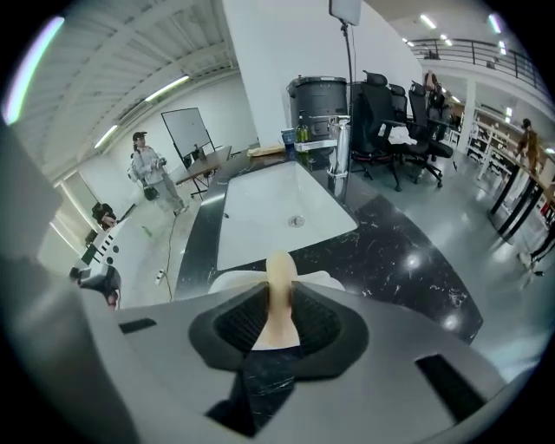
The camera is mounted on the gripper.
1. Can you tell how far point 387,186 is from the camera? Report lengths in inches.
That's 45.1 in.
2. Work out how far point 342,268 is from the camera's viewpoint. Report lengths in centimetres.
Close to 18.5 cm.
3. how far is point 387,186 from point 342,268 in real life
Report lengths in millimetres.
That's roughly 1500 mm.
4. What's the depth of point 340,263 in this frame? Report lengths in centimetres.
19.3 cm or so.
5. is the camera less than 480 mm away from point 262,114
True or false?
False.
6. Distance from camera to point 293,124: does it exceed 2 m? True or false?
False.
